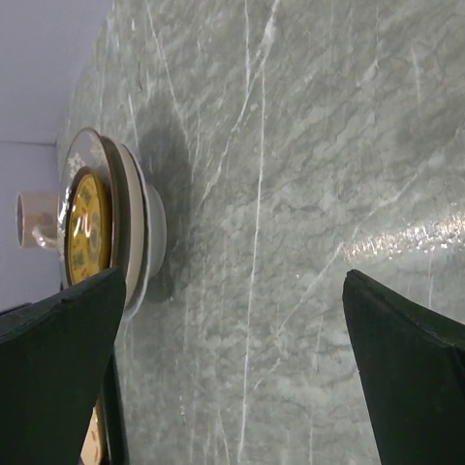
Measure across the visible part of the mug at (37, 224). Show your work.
Real size: about 8.2 cm
Endpoints: (37, 192), (37, 246)
Size in the image = 246 - 192 = 54 px
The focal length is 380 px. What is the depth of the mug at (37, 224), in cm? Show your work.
Depth = focal length * real size / size in the image = 380 * 8.2 / 54 = 57.7 cm
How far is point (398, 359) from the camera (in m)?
0.093
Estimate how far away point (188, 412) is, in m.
0.400
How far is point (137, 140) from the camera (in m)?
0.494
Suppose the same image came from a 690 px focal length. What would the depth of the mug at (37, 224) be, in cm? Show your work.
Depth = focal length * real size / size in the image = 690 * 8.2 / 54 = 104.8 cm
